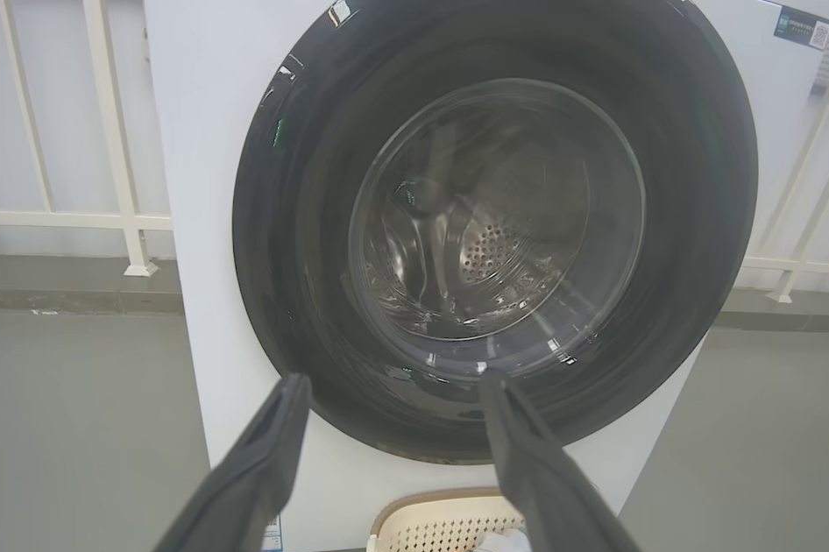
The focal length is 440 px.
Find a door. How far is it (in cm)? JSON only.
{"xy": [285, 219], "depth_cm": 34.8}
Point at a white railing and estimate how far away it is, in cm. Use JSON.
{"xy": [23, 215], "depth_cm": 101.4}
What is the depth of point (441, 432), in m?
0.469
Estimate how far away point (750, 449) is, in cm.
86.2
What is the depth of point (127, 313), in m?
1.097
